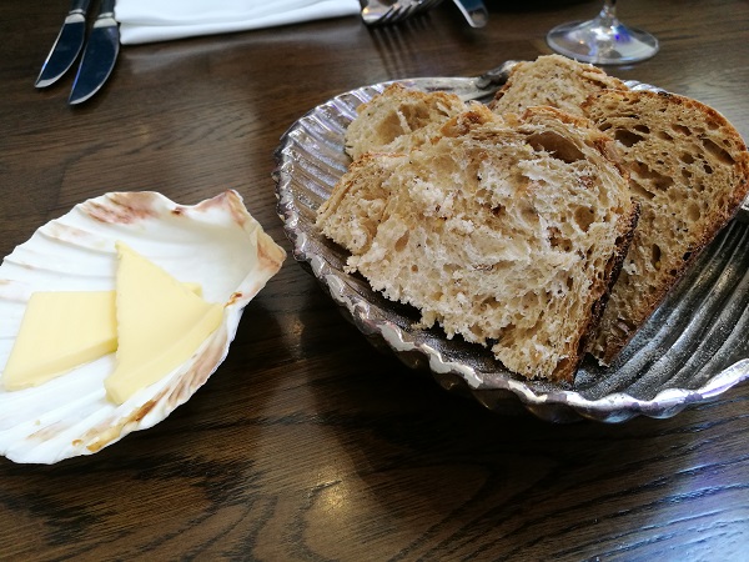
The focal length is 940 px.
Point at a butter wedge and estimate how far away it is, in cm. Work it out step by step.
Pixel: (154, 324)
Edges: (144, 387), (161, 269)
Size in the image = √((161 - 144)² + (387 - 269)²) = 119 px
True size ≈ 4.1 cm
Depth = focal length · true size / size in the image = 940 · 4.1 / 119 = 32.4 cm
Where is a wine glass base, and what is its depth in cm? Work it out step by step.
Pixel: (602, 43)
Edges: (547, 38), (657, 48)
Size in the image = √((657 - 547)² + (48 - 38)²) = 110 px
True size ≈ 6.9 cm
Depth = focal length · true size / size in the image = 940 · 6.9 / 110 = 59.0 cm
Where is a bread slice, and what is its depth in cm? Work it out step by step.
Pixel: (493, 231)
Edges: (326, 204), (621, 259)
Size in the image = √((621 - 326)² + (259 - 204)²) = 300 px
True size ≈ 10.1 cm
Depth = focal length · true size / size in the image = 940 · 10.1 / 300 = 31.6 cm
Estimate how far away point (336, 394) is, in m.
0.32
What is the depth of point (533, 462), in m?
0.30
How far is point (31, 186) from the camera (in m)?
0.43
